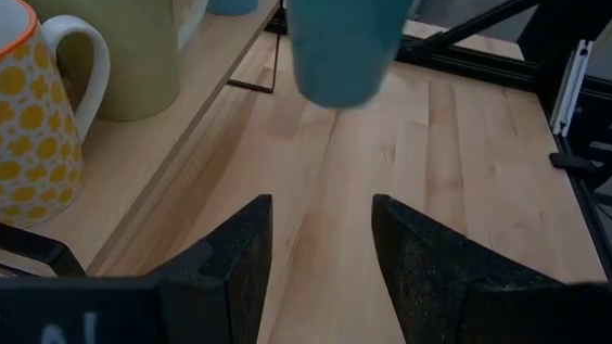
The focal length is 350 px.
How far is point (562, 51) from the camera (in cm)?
58.2
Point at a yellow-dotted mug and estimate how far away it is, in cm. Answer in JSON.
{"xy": [16, 131], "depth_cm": 15.7}
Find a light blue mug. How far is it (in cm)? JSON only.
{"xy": [229, 5], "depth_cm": 38.9}
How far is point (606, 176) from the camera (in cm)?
68.5
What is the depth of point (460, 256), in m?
0.067
